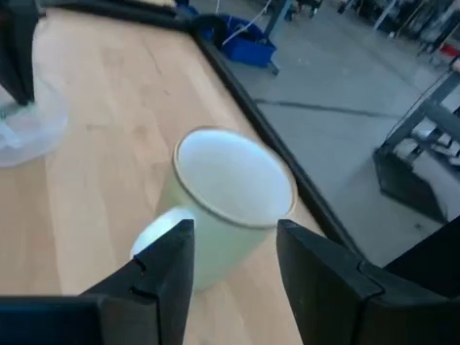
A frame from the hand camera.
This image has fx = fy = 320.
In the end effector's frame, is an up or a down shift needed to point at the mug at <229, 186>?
down

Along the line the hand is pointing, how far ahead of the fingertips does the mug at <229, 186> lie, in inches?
4.1 in

